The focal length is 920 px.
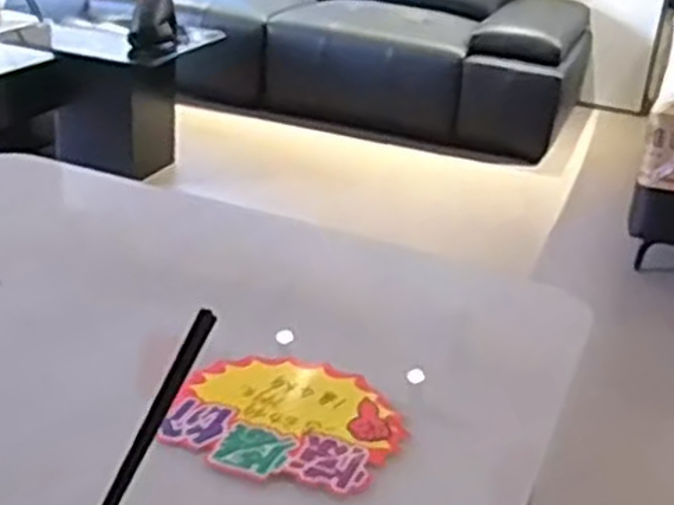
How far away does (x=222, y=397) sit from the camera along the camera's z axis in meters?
0.76

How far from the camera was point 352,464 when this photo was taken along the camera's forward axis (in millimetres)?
700

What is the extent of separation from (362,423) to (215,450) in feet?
0.40

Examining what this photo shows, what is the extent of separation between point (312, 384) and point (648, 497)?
1055mm

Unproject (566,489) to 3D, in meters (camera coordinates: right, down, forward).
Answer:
(0.394, 0.406, 1.578)

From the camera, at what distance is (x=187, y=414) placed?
73.9 cm

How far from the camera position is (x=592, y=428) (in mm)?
1633

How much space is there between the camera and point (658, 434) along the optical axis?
64.47 inches

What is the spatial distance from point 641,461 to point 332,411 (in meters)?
1.05

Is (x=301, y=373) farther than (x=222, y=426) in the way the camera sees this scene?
Yes

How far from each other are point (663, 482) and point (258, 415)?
1126mm

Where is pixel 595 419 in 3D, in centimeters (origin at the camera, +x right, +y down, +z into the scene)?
(46.4, 30.0, 164.7)

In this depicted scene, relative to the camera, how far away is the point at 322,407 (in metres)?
0.75

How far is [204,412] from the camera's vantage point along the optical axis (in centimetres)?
73.9

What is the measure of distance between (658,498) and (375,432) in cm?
106.9

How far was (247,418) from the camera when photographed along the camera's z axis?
733 mm

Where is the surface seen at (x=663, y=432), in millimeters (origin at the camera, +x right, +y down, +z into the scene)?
(586, 322, 1644)

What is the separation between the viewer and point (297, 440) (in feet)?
2.34

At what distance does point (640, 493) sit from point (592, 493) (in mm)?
91

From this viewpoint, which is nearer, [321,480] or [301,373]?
[321,480]
